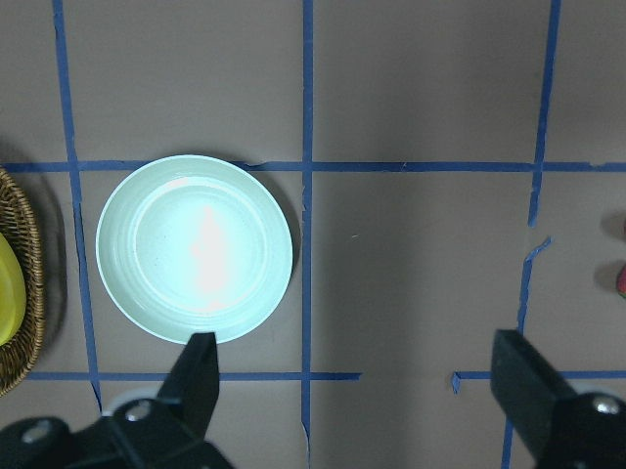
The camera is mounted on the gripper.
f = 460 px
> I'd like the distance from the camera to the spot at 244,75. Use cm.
Approx. 44.5cm.
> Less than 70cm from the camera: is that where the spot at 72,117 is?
Yes.
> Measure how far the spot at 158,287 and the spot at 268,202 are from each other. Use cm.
Approx. 14.9cm.
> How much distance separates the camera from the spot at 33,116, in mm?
Approx. 450mm.
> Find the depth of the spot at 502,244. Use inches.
Approx. 19.1in.
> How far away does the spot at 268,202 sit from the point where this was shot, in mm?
Approx. 453mm.
